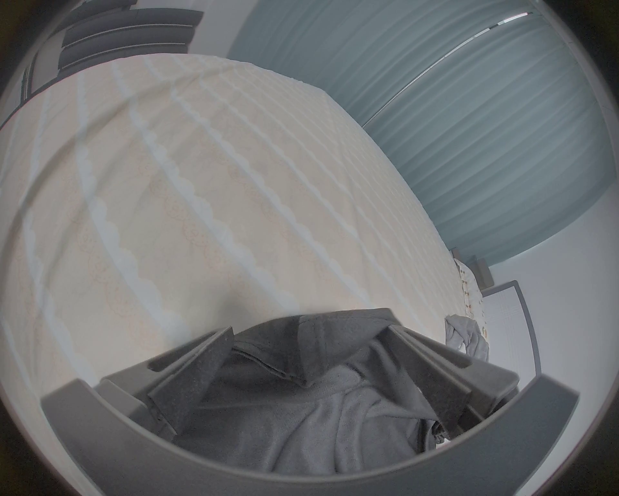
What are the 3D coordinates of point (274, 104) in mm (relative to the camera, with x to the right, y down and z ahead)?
(-77, -324, 305)

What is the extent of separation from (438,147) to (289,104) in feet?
3.799

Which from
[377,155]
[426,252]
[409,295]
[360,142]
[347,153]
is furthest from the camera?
[377,155]

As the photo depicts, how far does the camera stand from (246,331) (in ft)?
0.373

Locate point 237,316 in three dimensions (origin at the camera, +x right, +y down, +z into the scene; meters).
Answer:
(-0.054, 0.053, 0.116)

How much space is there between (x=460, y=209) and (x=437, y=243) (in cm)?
65.7

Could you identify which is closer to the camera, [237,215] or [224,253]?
[224,253]

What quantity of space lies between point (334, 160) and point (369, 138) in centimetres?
70.0

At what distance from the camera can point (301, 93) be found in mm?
487

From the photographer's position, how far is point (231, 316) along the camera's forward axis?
0.114 metres

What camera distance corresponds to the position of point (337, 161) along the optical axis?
1.122 ft

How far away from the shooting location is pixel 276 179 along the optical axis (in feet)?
0.667

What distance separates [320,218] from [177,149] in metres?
0.192

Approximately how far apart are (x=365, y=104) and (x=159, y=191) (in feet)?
4.607

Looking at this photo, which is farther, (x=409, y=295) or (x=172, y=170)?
(x=409, y=295)

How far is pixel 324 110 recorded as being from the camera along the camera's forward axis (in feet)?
1.718

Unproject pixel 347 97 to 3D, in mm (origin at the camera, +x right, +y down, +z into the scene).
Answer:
(288, -1114, 963)

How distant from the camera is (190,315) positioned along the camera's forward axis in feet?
0.320

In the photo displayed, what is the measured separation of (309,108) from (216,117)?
0.371m

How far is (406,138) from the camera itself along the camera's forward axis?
967 mm

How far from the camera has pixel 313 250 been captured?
7.56 inches

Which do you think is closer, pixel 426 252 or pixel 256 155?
pixel 256 155

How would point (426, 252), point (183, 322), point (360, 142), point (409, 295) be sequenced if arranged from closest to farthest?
point (183, 322), point (409, 295), point (426, 252), point (360, 142)
